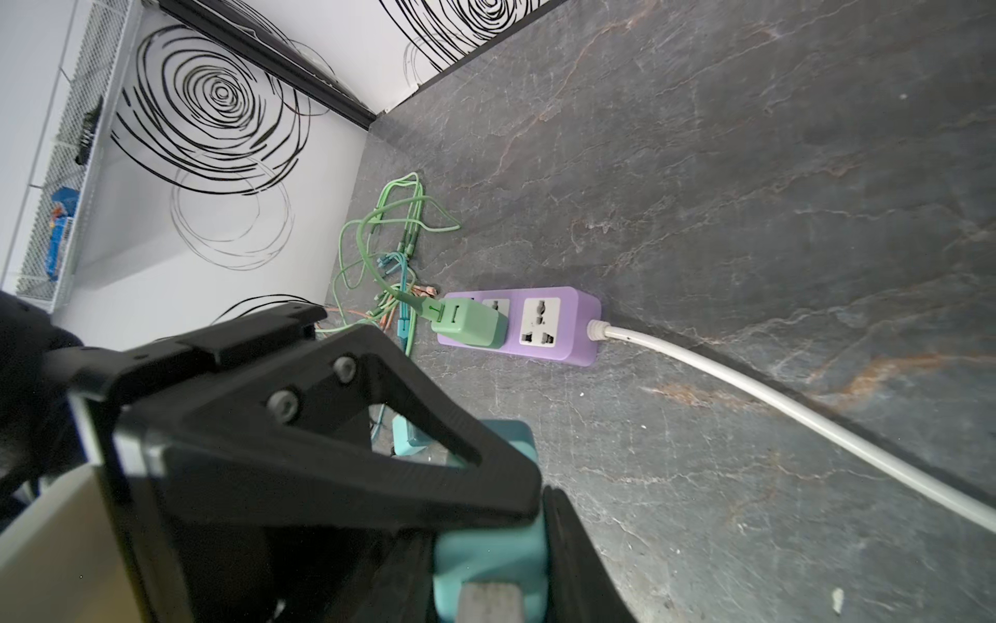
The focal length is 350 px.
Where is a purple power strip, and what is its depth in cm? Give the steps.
Location: (579, 323)
Endpoints: (516, 355), (527, 288)
Apparent size = √((527 - 516)² + (355 - 288)²) = 68 px
Physical size ≈ 4.9 cm
Depth = focal length · physical size / apparent size = 350 · 4.9 / 68 = 25.2 cm
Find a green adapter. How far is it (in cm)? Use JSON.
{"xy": [468, 323], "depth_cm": 25.0}
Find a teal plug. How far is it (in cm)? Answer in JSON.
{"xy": [488, 544], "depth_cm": 7.5}
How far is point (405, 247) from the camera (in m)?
0.498
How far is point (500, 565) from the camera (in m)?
0.074
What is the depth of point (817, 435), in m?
0.160
